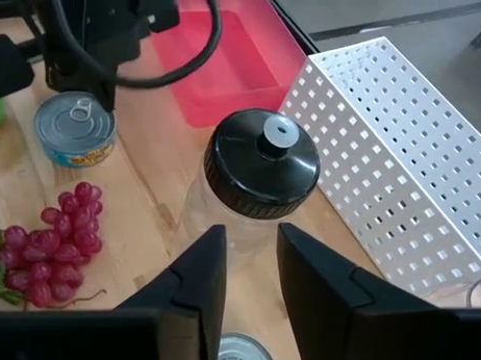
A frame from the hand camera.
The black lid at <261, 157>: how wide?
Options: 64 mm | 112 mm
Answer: 64 mm
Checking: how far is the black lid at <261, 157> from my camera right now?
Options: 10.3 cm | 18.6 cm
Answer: 18.6 cm
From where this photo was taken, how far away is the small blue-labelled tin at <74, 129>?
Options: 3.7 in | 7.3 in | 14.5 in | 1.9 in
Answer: 14.5 in
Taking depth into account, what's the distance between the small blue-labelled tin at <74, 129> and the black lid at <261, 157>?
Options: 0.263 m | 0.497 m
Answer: 0.263 m
